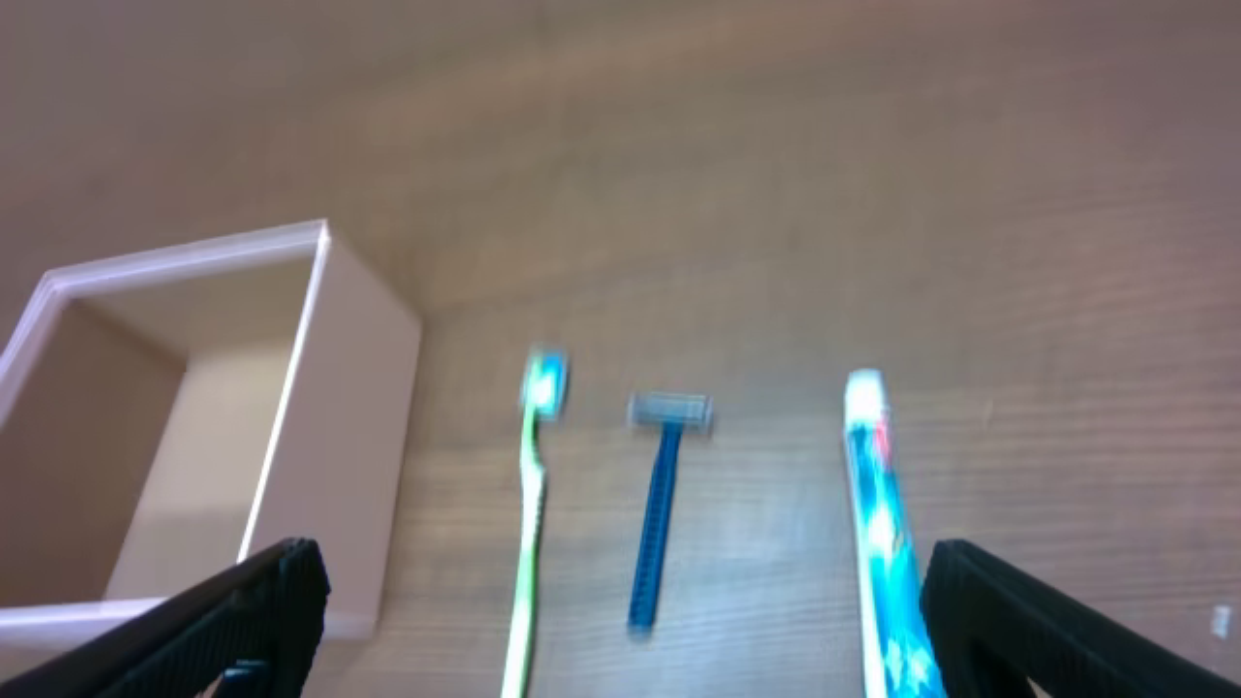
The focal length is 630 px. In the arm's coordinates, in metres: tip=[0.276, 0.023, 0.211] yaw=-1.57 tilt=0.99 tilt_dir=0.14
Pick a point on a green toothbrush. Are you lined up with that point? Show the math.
Green toothbrush: at (549, 367)
Where the gripper would land if it went straight down: (717, 676)
Offset right in the image ≈ -0.086 m
Offset up in the image ≈ 0.162 m
Image right, in the arm's axes = (cos(yaw), sin(yaw)) = (cos(-1.57), sin(-1.57)) = (0.001, -1.000)
Image up, in the arm's axes = (-sin(yaw), cos(yaw)) = (1.000, 0.001)
Move = offset right × image right + offset up × image up = -0.086 × (0.001, -1.000) + 0.162 × (1.000, 0.001) = (0.162, 0.086) m
Goal = tip + move = (0.276, 0.023) + (0.162, 0.086) = (0.438, 0.109) m
Length of the move = √(0.162² + 0.086²) = 0.183 m
Lined up (within 0.02 m)? 0.183 ≥ 0.02, so no
